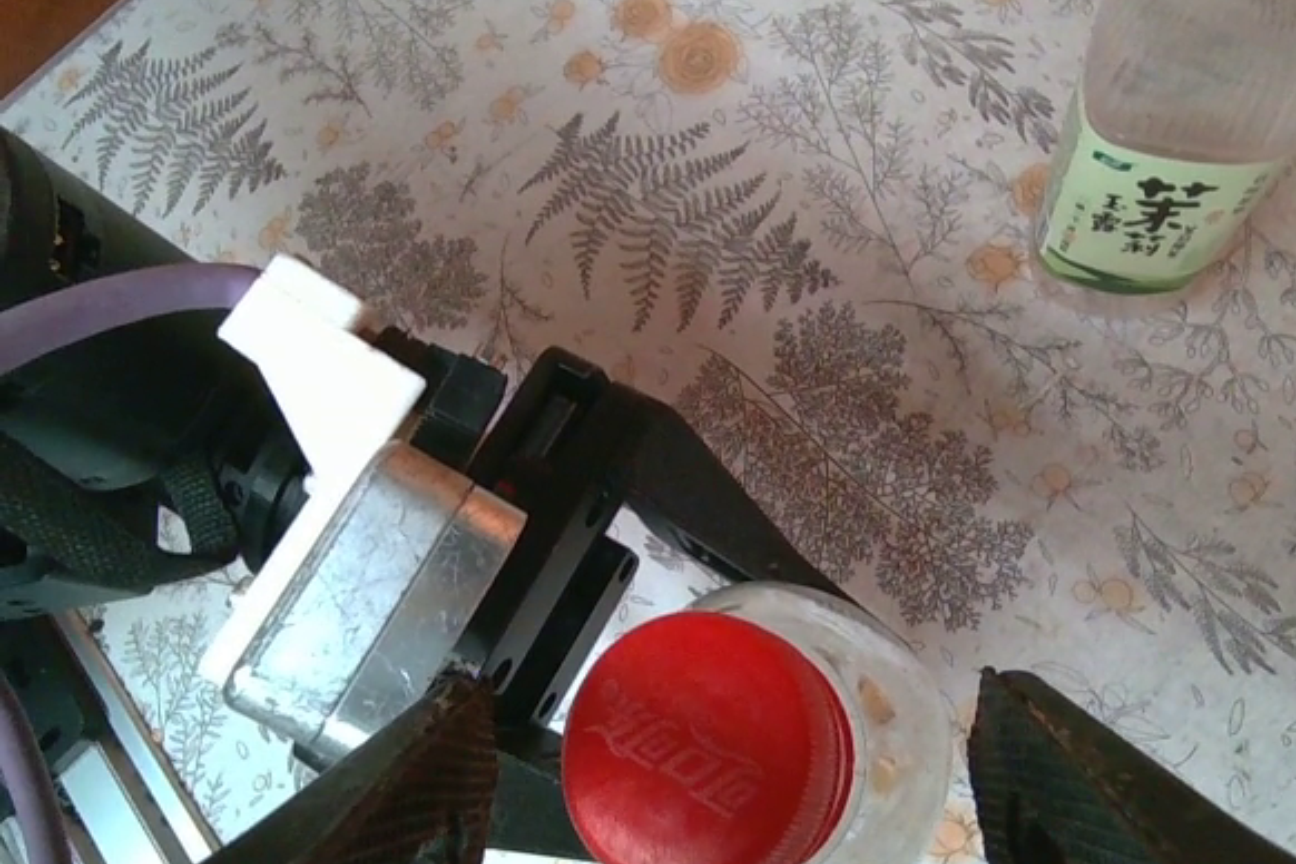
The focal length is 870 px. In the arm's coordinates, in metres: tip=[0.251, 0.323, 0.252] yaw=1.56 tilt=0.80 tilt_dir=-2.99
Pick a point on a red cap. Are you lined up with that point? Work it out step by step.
Red cap: pixel (709, 758)
Spot straight below the gripper: (734, 719)
Error right in the picture ≈ -0.001 m
Error up in the picture ≈ -0.004 m
Picture right, in the arm's axes = (cos(yaw), sin(yaw)) = (cos(1.56), sin(1.56)) = (0.011, 1.000)
Picture up, in the arm's axes = (-sin(yaw), cos(yaw)) = (-1.000, 0.011)
Move = error right * picture right + error up * picture up = -0.001 * (0.011, 1.000) + (-0.004) * (-1.000, 0.011) = (0.004, -0.001) m
Target = tip + move = (0.251, 0.323) + (0.004, -0.001) = (0.255, 0.322) m
Length of the move = sqrt(0.004^2 + (-0.001)^2) = 0.004 m
Lined up (within 0.02 m)? 0.004 < 0.02, so yes
